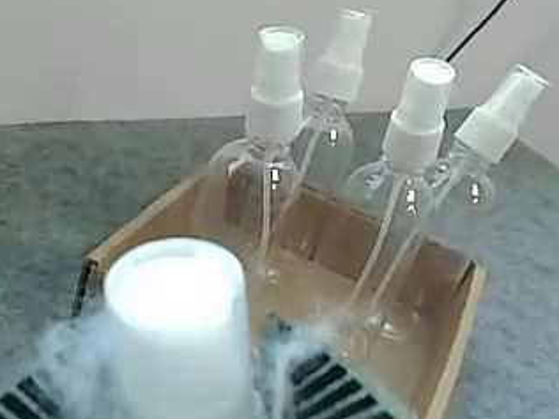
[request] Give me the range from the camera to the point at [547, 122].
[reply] approx. 837 millimetres
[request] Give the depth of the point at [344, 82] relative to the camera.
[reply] approx. 372 millimetres
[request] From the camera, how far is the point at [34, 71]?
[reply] approx. 474 millimetres
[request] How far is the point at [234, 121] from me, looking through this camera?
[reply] approx. 595 millimetres
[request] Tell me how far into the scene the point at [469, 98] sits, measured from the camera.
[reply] approx. 748 millimetres
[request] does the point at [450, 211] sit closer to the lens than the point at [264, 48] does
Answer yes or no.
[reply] no
